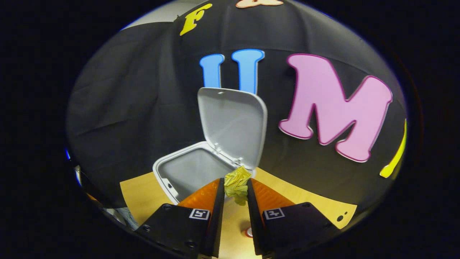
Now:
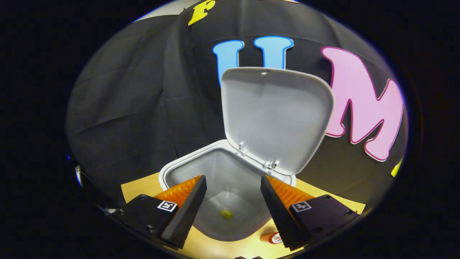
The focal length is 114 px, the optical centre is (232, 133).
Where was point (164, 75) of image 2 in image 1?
[159, 84]
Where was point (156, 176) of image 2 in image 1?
[152, 173]
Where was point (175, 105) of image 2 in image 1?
[168, 111]
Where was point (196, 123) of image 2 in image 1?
[187, 127]
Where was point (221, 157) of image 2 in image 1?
[204, 155]
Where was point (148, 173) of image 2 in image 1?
[145, 171]
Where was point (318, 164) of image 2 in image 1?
[293, 163]
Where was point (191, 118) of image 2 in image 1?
[182, 122]
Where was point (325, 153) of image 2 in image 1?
[297, 153]
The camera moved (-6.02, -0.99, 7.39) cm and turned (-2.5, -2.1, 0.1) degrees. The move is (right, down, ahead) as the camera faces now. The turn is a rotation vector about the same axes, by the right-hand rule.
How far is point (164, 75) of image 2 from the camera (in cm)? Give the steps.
In image 1: (159, 84)
Lens distortion: too large to triangulate
Depth by eye ≈ 46.8 cm
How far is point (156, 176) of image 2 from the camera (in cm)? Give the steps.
In image 1: (152, 173)
Lens distortion: too large to triangulate
Depth by eye ≈ 54.9 cm
